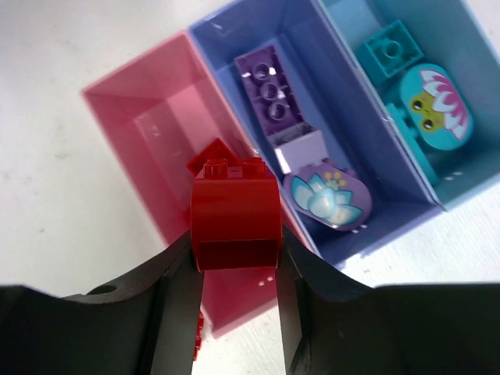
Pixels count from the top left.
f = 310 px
Would cropping away the left half of this picture keep the part of the pink tray seen at (x=160, y=108) in view?
A: no
B: yes
A: no
If the image centre were the origin and the x-axis pointed right, would the pink tray seen at (x=160, y=108)'s x value be negative or positive?
A: negative
B: positive
A: negative
